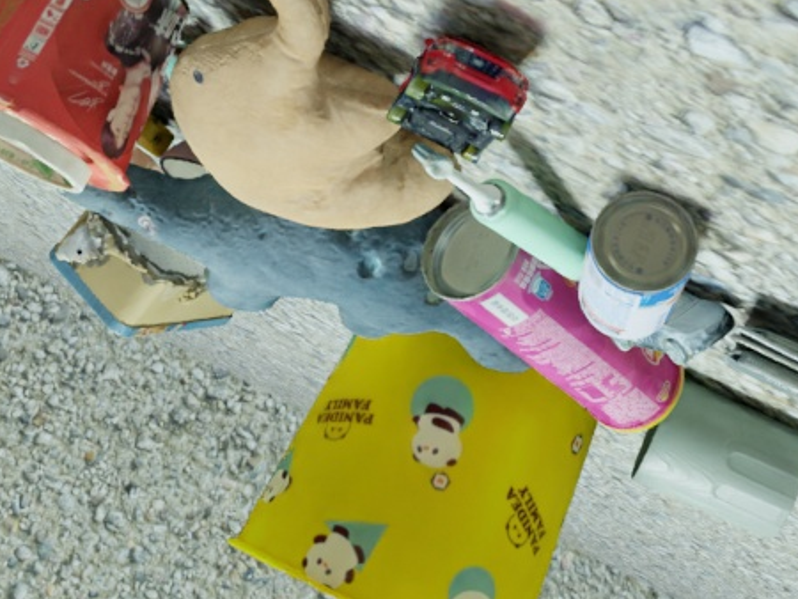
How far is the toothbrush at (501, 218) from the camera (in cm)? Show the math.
Edges: (413, 149), (583, 260)
Physical size across the line of sight ~ 10.9 cm
Apparent size = sqrt((583 - 413)**2 + (260 - 149)**2) = 203 px
Focal length ~ 1630 px
Distance from the camera = focal length * physical size / apparent size = 1630 * 10.9 / 203 = 87.5 cm
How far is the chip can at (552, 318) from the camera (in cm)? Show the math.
Edges: (428, 232), (665, 414)
Physical size across the line of sight ~ 18.9 cm
Apparent size = sqrt((665 - 428)**2 + (414 - 232)**2) = 299 px
Distance from the camera = focal length * physical size / apparent size = 1630 * 18.9 / 299 = 103.0 cm
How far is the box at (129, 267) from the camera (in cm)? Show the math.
Edges: (55, 244), (224, 323)
Physical size across the line of sight ~ 13.3 cm
Apparent size = sqrt((224 - 55)**2 + (323 - 244)**2) = 187 px
Distance from the camera = focal length * physical size / apparent size = 1630 * 13.3 / 187 = 115.9 cm
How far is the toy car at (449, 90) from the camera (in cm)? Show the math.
Edges: (409, 72), (511, 127)
Physical size across the line of sight ~ 5.3 cm
Apparent size = sqrt((511 - 409)**2 + (127 - 72)**2) = 116 px
Distance from the camera = focal length * physical size / apparent size = 1630 * 5.3 / 116 = 74.5 cm
